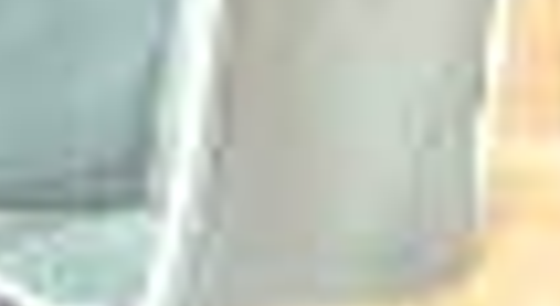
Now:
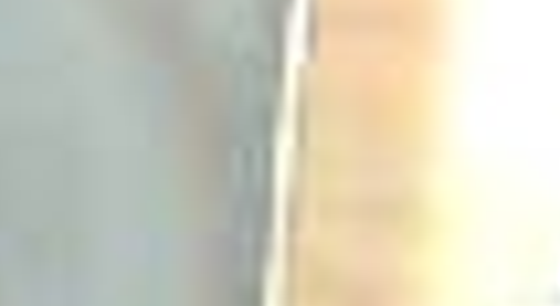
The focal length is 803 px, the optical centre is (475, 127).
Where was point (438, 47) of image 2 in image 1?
out of view
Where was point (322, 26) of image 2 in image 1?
out of view
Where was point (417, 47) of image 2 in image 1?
out of view
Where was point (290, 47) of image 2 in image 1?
out of view
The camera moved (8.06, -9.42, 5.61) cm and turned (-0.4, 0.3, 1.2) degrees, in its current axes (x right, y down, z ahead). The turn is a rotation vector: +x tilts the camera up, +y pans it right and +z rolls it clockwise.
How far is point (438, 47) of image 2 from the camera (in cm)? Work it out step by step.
Same point in image 1: out of view, so can't triangulate
Depth by eye ~ 26.8 cm
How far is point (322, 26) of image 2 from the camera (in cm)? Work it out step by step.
Same point in image 1: out of view, so can't triangulate
Depth by eye ~ 29.8 cm
